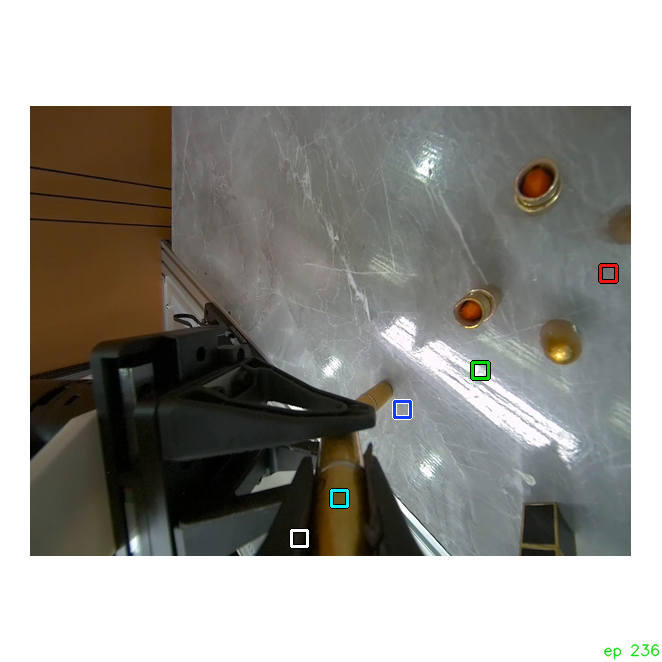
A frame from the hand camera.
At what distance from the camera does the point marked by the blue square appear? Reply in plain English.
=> Somewhere near 249 mm.
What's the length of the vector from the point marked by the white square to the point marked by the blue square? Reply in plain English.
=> Around 203 mm, point to point.
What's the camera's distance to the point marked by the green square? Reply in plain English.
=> Roughly 193 mm.
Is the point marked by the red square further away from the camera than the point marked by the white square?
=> yes
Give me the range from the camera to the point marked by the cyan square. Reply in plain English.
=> 73 mm from the camera.
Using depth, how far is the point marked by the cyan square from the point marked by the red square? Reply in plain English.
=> Estimated: 185 mm.
